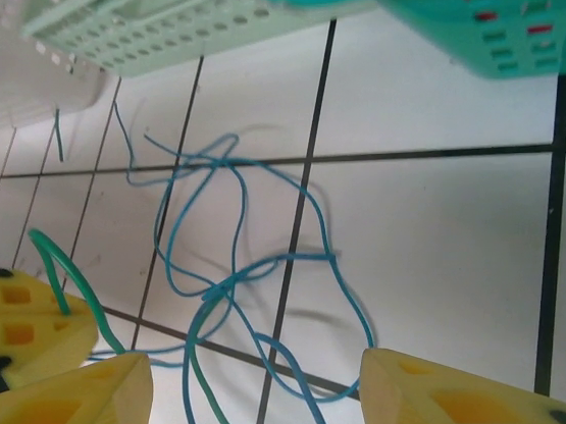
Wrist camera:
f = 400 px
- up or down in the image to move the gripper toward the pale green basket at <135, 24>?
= up
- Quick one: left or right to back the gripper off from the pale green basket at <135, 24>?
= right
